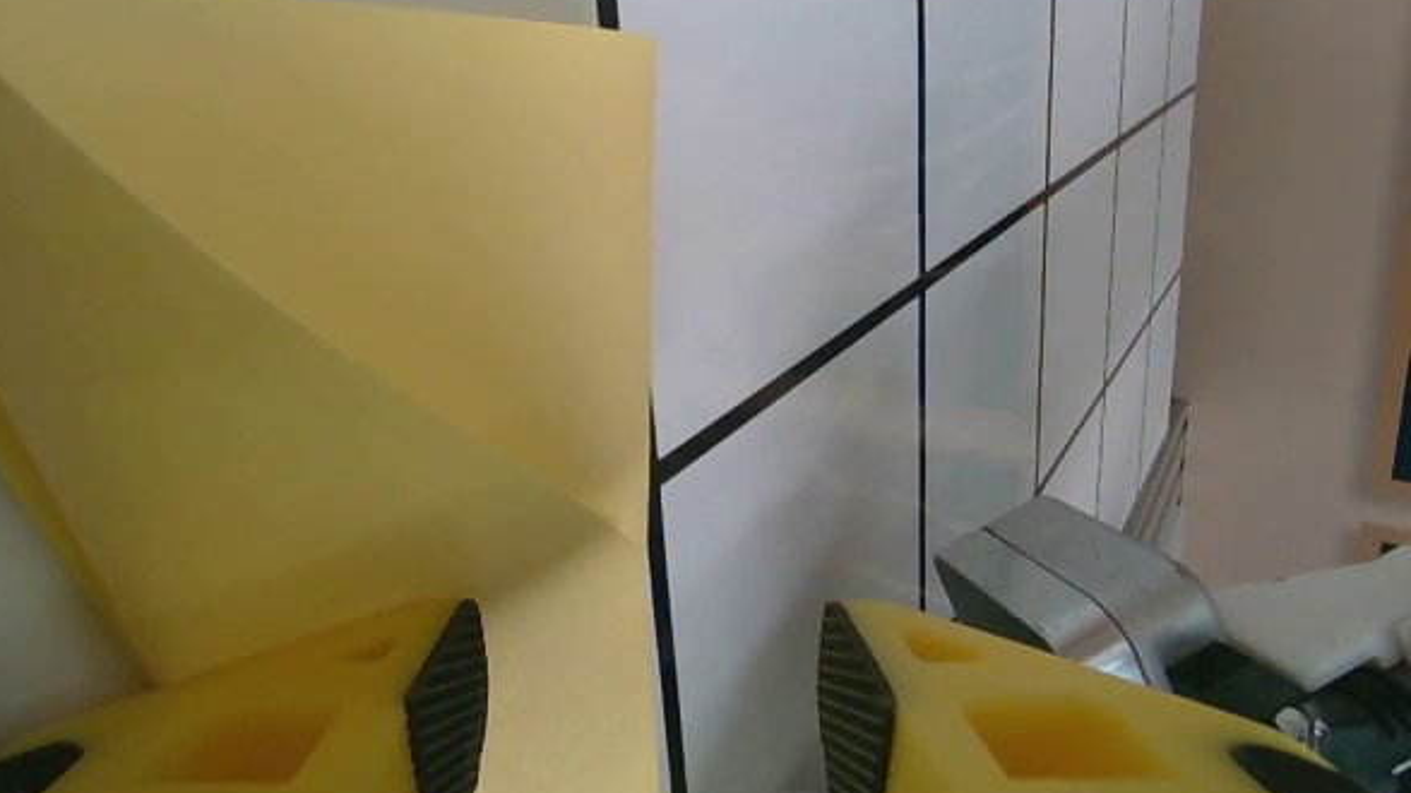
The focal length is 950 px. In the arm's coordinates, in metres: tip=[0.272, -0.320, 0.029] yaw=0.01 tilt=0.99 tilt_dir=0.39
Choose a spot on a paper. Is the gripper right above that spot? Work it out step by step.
Paper: pixel (356, 340)
Where the gripper would land: (493, 586)
Offset right in the image ≈ -0.017 m
Offset up in the image ≈ 0.030 m
Image right, in the arm's axes = (cos(yaw), sin(yaw)) = (cos(0.01), sin(0.01)) = (1.000, 0.010)
Image up, in the arm's axes = (-sin(yaw), cos(yaw)) = (-0.010, 1.000)
Move = offset right × image right + offset up × image up = -0.017 × (1.000, 0.010) + 0.030 × (-0.010, 1.000) = (-0.017, 0.030) m
Goal = tip + move = (0.272, -0.320) + (-0.017, 0.030) = (0.255, -0.290) m
Distance to move = √((-0.017)² + 0.030²) = 0.034 m
Lined up (within 0.02 m)? 0.034 ≥ 0.02, so no
